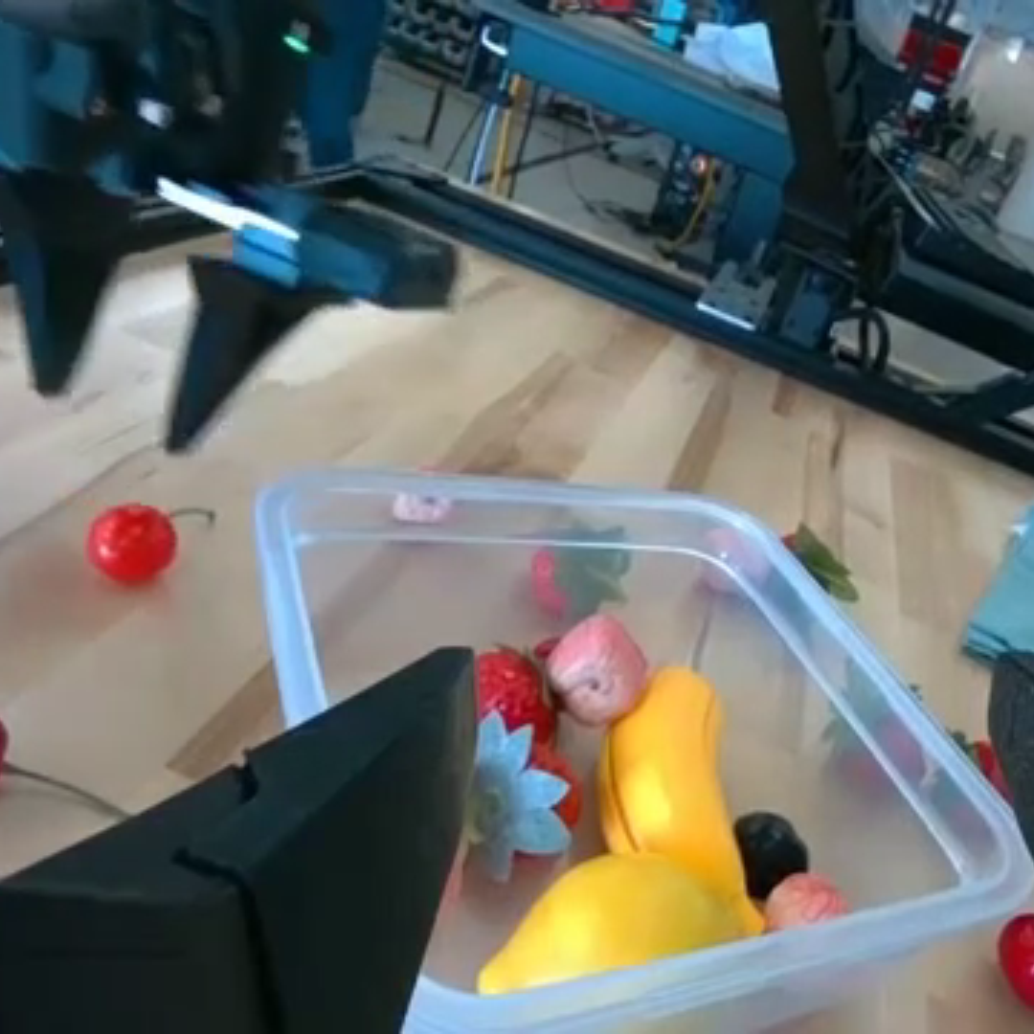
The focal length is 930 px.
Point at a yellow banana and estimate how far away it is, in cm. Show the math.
Pixel: (662, 802)
Opposite edges: (600, 820), (722, 798)
Size in pixels = sqrt((722 - 600)^2 + (820 - 798)^2) = 124 px
Real size ≈ 3.5 cm
Depth = focal length * real size / size in pixels = 930 * 3.5 / 124 = 26.2 cm
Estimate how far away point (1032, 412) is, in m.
0.732
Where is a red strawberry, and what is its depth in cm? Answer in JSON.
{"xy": [509, 679], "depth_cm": 28.0}
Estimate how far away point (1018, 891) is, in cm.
21.5
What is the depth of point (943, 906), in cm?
20.0
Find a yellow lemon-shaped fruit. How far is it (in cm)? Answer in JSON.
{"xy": [624, 914], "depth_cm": 20.6}
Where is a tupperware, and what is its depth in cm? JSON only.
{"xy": [389, 590], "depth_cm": 30.9}
